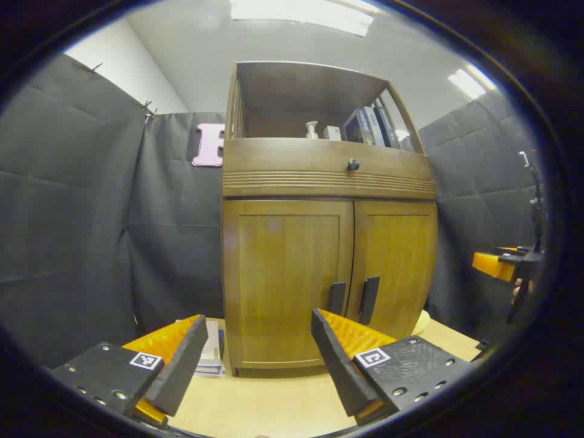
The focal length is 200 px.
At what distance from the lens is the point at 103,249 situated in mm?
569

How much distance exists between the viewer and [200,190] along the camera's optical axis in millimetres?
914

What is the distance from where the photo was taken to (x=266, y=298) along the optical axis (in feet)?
1.07

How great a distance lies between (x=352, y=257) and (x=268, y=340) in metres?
0.25

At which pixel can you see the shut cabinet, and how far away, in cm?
(330, 267), 34.8 cm

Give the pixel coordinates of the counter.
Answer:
(269,407)

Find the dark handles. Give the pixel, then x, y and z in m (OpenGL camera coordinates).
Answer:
[370, 299], at (0.159, -0.173, -0.328)

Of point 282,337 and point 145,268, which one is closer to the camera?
point 282,337

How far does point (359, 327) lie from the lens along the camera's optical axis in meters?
0.11

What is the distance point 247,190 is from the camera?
12.98 inches

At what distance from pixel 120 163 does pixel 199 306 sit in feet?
3.24

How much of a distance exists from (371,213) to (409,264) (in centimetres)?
14.6

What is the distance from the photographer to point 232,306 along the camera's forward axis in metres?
0.32

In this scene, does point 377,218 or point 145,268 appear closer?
point 377,218

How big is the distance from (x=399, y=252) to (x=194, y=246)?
885 millimetres

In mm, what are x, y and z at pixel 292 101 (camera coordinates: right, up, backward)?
(26, 518, -631)

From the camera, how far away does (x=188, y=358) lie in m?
0.07

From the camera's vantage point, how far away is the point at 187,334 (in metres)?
0.09

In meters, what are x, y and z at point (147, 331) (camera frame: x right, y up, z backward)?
(-0.819, -0.786, -0.729)

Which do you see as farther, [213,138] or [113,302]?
[213,138]
